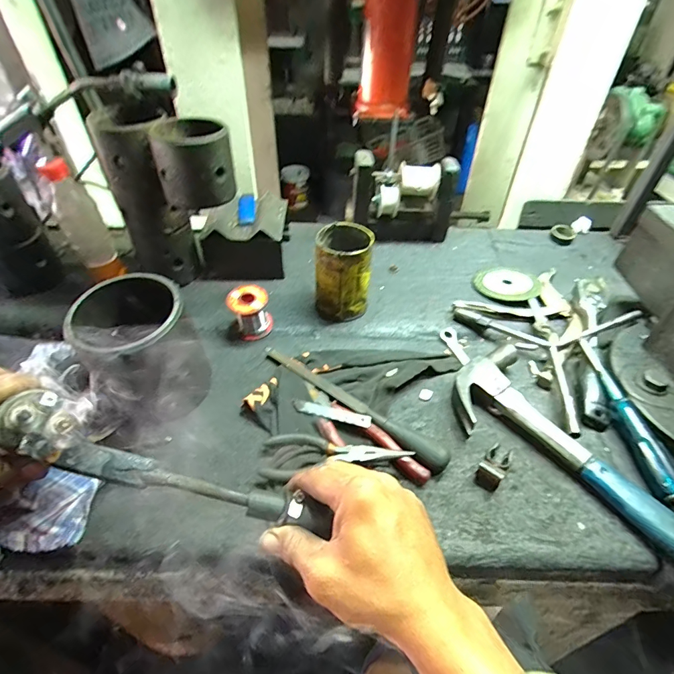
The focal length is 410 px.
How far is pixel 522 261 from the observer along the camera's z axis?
703mm

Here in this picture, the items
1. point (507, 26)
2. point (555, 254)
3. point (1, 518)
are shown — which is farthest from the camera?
point (507, 26)

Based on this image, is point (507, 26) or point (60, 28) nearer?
point (60, 28)

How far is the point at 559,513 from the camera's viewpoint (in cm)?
38.9

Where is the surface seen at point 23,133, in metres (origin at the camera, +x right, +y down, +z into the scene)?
(-0.437, -0.283, 0.568)

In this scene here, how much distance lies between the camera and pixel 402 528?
25.6 cm

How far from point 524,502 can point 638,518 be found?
0.094 meters

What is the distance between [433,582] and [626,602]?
0.303 meters

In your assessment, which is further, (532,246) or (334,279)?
(532,246)

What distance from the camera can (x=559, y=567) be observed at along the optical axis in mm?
363

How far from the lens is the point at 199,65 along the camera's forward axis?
696 mm

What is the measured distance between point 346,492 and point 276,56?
8.525 feet

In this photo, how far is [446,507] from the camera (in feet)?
1.305

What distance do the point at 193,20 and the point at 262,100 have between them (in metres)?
0.308

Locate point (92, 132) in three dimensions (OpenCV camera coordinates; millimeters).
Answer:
(-288, -241, 481)

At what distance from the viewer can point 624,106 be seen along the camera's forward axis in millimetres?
863

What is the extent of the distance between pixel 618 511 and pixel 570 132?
69.7 cm

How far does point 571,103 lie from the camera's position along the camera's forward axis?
741 millimetres

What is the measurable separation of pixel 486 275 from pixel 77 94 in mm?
631

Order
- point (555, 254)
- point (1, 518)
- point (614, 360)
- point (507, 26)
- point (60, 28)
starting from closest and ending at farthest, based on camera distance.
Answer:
point (1, 518) → point (614, 360) → point (60, 28) → point (555, 254) → point (507, 26)

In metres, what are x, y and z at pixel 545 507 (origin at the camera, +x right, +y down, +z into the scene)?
(0.201, 0.164, 0.393)

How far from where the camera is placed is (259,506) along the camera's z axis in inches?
11.93

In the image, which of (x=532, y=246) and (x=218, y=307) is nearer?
(x=218, y=307)
